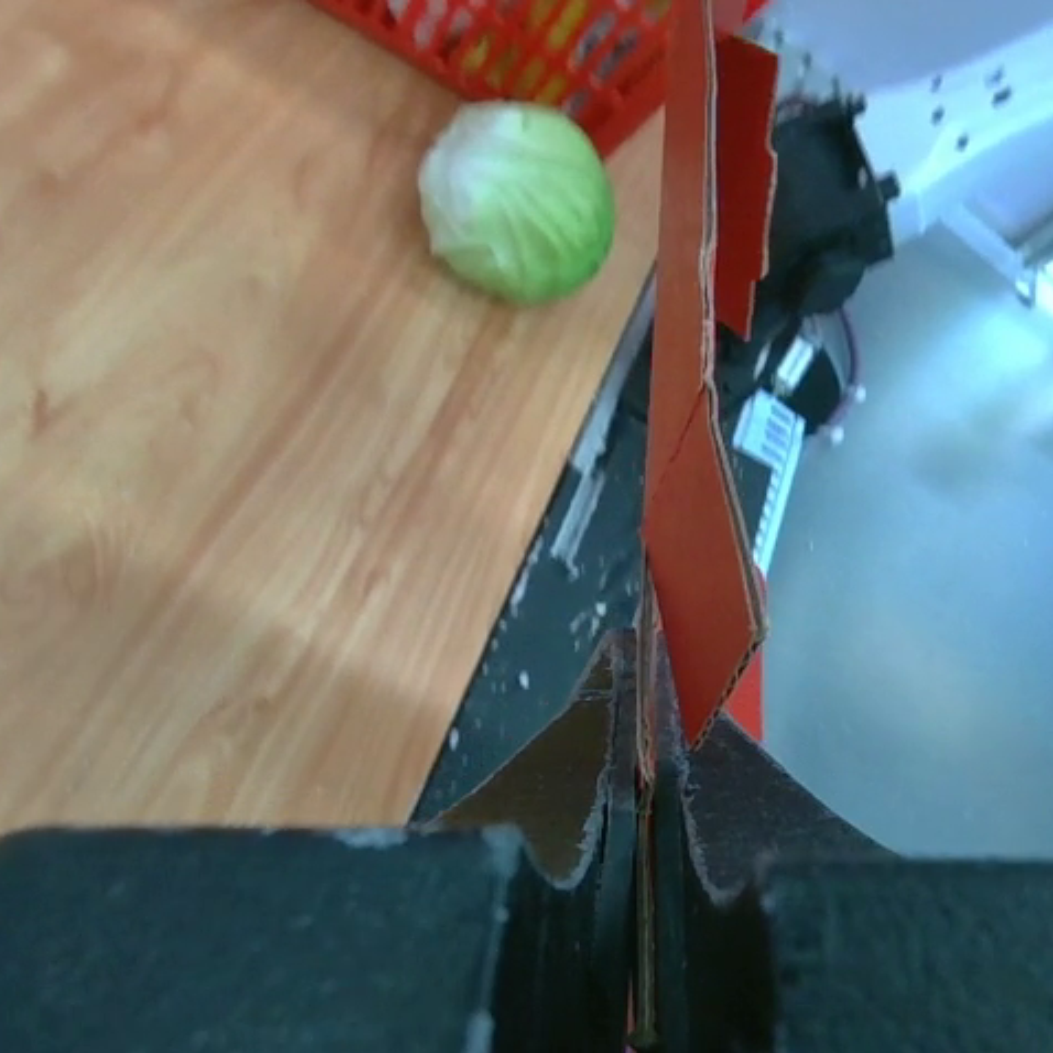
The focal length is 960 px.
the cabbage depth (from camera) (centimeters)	44.6
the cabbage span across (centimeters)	9.3
